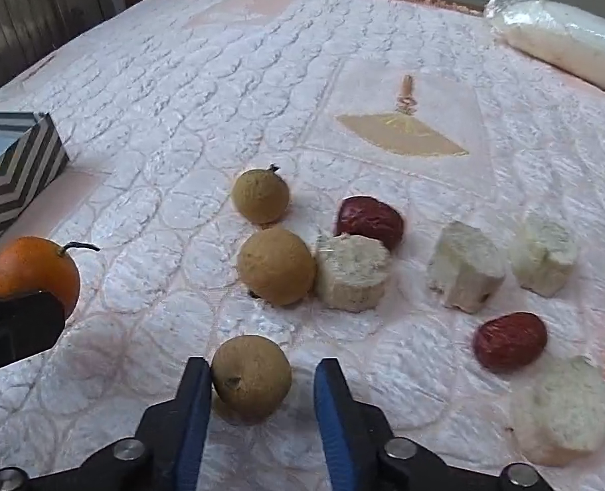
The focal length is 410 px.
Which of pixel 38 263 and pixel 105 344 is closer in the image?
pixel 38 263

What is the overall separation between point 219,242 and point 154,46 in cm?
29.1

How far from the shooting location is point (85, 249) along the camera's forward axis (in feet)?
0.55

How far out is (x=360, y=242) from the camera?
149 mm

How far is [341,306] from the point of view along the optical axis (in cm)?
14.4

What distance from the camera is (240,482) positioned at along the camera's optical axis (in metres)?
0.10

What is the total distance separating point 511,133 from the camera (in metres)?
0.23

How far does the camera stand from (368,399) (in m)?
0.12

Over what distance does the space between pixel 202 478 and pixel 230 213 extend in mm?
114

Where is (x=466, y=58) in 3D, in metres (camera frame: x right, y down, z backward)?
(0.145, -0.162, -0.309)

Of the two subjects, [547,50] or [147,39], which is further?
[147,39]

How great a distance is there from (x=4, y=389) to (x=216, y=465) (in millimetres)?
90

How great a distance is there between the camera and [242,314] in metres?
0.14

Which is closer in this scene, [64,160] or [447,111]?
[64,160]

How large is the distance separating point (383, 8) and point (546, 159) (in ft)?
0.94

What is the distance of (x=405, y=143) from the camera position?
0.22 meters

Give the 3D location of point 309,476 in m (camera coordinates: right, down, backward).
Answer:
(0.004, 0.067, -0.106)

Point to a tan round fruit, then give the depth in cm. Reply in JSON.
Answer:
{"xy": [252, 378], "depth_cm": 10.7}
